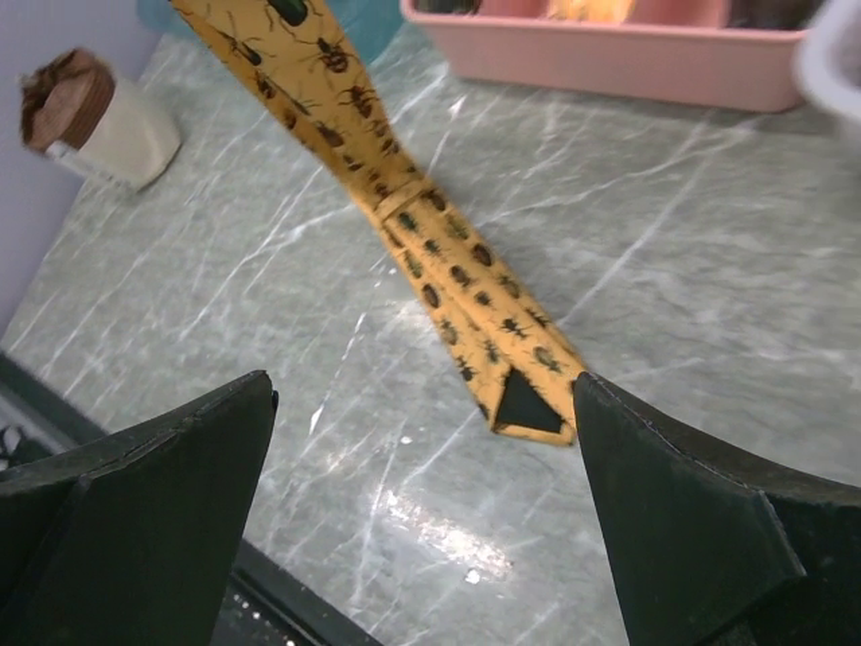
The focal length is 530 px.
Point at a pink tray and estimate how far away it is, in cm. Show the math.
Location: (701, 66)
Endpoints: (423, 29), (791, 73)
Size in the image = √((791 - 423)² + (73 - 29)²) = 371 px
Actual size ≈ 26.2 cm
Distance = focal length × actual size / size in the image = 530 × 26.2 / 371 = 37.4 cm
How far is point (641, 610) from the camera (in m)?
0.101
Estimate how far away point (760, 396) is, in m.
0.320
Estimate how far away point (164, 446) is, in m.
0.092
